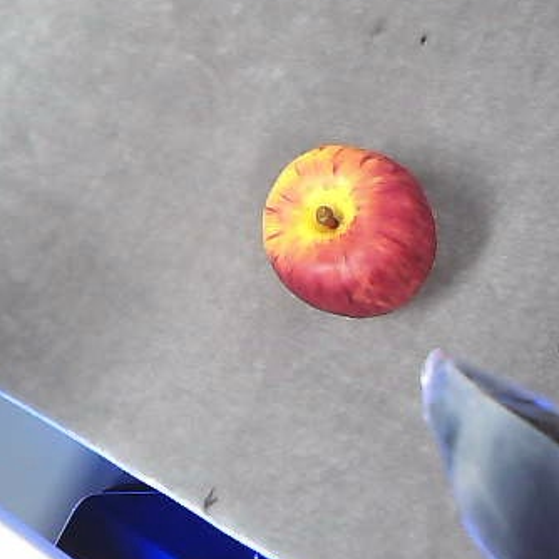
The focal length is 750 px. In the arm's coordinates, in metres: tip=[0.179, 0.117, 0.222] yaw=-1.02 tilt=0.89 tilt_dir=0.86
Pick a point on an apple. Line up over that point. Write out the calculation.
Apple: at (350, 231)
Spot straight below the gripper: (345, 512)
Error right in the picture: about 0.021 m
Error up in the picture: about 0.097 m
Picture right, in the arm's axes = (cos(yaw), sin(yaw)) = (cos(-1.02), sin(-1.02)) = (0.523, -0.852)
Picture up, in the arm's axes = (-sin(yaw), cos(yaw)) = (0.852, 0.523)
Move = error right * picture right + error up * picture up = 0.021 * (0.523, -0.852) + 0.097 * (0.852, 0.523) = (0.094, 0.033) m
Target = tip + move = (0.179, 0.117) + (0.094, 0.033) = (0.273, 0.150) m
Distance to move = sqrt(0.094^2 + 0.033^2) = 0.100 m
Lined up before moving (within 0.02 m)? 0.100 >= 0.02, so no
